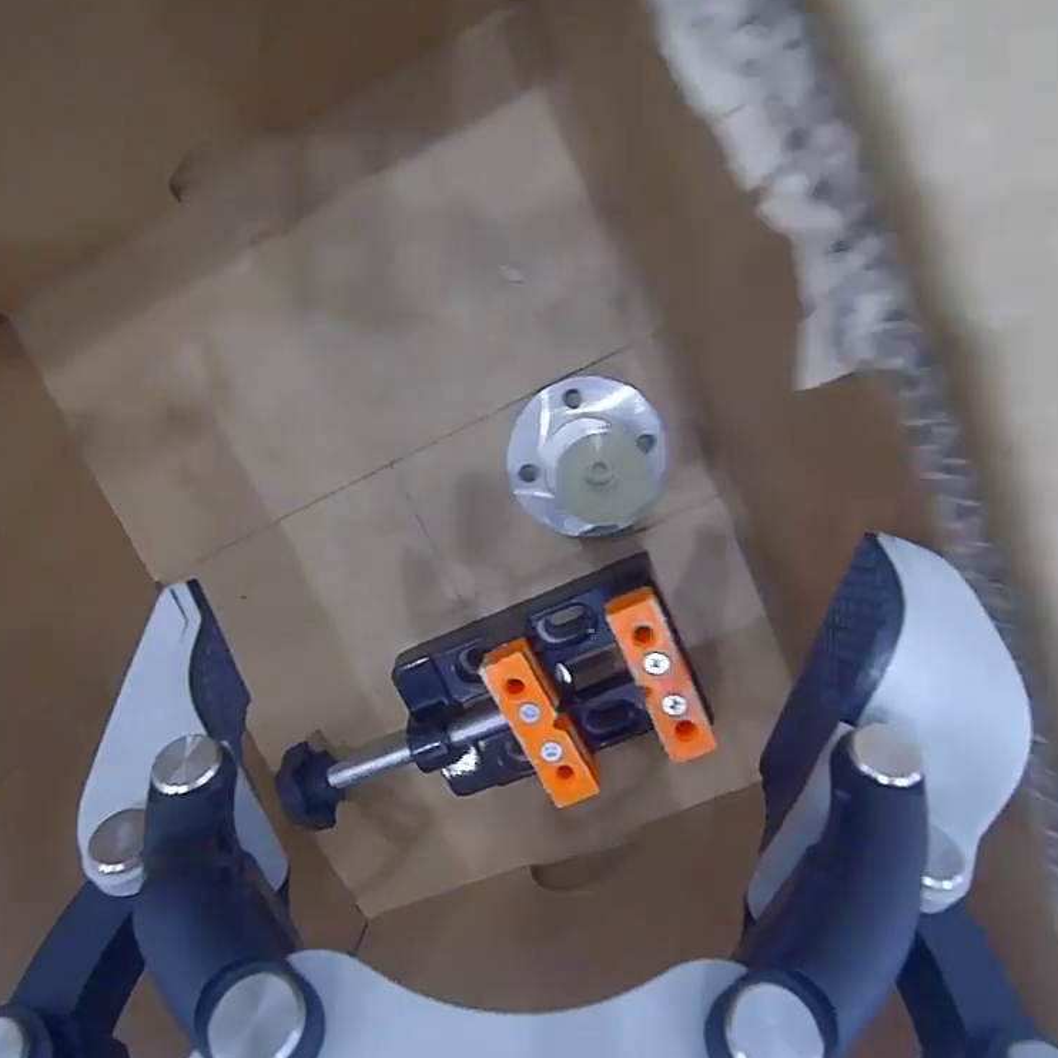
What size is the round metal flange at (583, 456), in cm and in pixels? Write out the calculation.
Actual size ≈ 5.7 cm
Edges: (506, 449), (668, 465)
Apparent size = √((668 − 506)² + (465 − 449)²) = 163 px
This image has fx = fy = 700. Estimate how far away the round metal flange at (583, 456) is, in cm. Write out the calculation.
Distance from the camera = focal length × actual size ÷ apparent size = 700 × 5.7 ÷ 163 = 24.5 cm
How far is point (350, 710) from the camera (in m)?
0.28
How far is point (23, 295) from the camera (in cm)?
24.0
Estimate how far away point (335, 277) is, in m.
0.24
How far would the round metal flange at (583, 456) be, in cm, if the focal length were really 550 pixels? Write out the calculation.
Distance from the camera = focal length × actual size ÷ apparent size = 550 × 5.7 ÷ 163 = 19.2 cm
